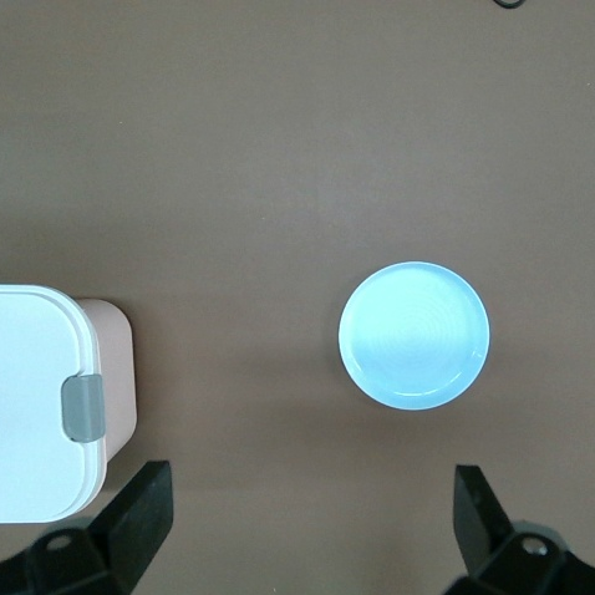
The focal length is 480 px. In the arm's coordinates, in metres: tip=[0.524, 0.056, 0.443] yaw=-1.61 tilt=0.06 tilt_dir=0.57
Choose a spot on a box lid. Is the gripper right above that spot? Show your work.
Box lid: at (26, 411)
Going straight down, the gripper lands at: (349, 325)
Offset right in the picture ≈ -0.318 m
Offset up in the picture ≈ -0.068 m
Picture right, in the arm's axes = (cos(yaw), sin(yaw)) = (cos(-1.61), sin(-1.61)) = (-0.039, -0.999)
Picture up, in the arm's axes = (-sin(yaw), cos(yaw)) = (0.999, -0.039)
Move = offset right × picture right + offset up × picture up = -0.318 × (-0.039, -0.999) + (-0.068) × (0.999, -0.039) = (-0.056, 0.320) m
Goal = tip + move = (0.524, 0.056) + (-0.056, 0.320) = (0.468, 0.376) m
Distance to move = √((-0.056)² + 0.320²) = 0.325 m
Lined up (within 0.02 m)? 0.325 ≥ 0.02, so no
